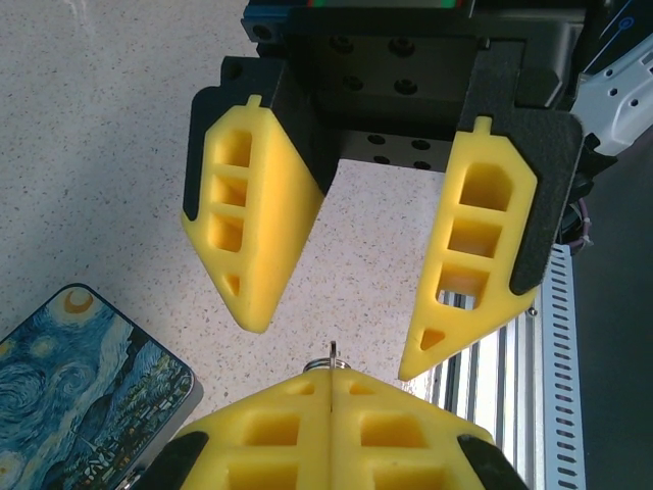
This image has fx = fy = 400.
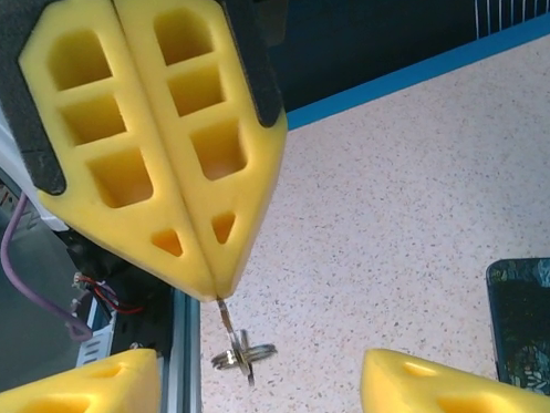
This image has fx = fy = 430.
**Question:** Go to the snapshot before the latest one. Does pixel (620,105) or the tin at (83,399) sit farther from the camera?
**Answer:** pixel (620,105)

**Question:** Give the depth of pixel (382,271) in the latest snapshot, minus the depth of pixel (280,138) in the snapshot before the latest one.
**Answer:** 32.5cm

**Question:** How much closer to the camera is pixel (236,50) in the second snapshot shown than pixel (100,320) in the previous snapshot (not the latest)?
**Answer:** 20.9cm

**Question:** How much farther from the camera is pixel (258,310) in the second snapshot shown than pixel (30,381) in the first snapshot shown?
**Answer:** 18.4cm

